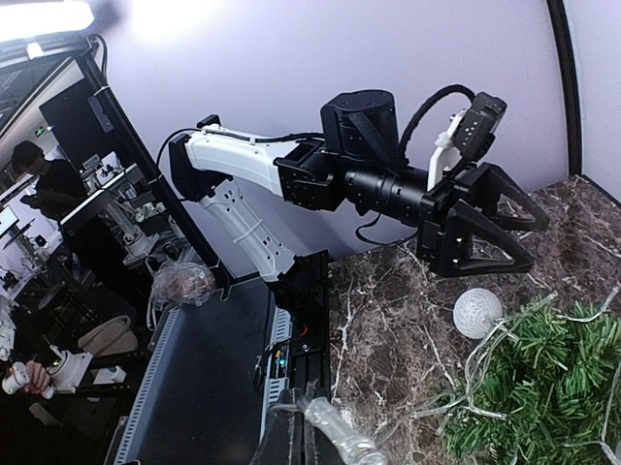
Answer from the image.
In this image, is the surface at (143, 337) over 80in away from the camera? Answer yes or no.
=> No.
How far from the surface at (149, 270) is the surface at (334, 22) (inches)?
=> That's roughly 40.0in.
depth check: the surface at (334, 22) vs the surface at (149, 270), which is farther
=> The surface at (149, 270) lies farther out.
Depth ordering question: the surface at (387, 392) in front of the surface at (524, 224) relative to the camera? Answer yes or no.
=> No.
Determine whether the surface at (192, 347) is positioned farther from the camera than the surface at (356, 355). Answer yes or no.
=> Yes.
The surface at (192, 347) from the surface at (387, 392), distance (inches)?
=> ~19.5in
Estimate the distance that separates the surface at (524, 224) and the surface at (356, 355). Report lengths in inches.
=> About 15.8in apart.
